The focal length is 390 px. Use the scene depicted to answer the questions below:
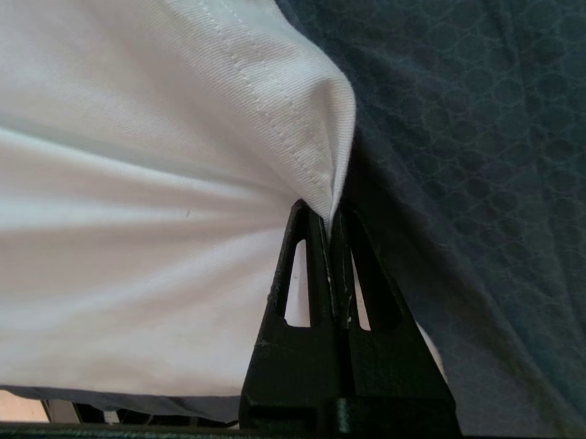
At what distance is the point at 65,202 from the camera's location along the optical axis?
0.519 feet

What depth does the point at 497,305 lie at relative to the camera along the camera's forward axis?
0.15 meters

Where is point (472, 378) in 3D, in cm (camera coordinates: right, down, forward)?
(7.9, 7.0, 17.3)

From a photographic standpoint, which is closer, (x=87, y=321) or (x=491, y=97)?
(x=491, y=97)

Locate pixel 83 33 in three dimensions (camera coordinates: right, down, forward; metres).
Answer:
(-0.072, -0.064, 0.133)

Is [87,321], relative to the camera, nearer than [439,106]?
No

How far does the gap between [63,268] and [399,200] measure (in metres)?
0.15

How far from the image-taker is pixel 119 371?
190 mm

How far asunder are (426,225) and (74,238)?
14.1 cm

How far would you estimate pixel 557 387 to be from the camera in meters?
0.16

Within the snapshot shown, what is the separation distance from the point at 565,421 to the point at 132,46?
225mm

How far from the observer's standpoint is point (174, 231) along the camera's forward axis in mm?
152

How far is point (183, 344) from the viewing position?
0.17m

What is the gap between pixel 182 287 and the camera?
162 mm

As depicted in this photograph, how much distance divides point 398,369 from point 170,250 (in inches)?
4.29

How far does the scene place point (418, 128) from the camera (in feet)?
0.45

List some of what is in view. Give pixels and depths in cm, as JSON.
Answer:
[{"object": "stitched white hem", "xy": [277, 121], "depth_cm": 11.3}]
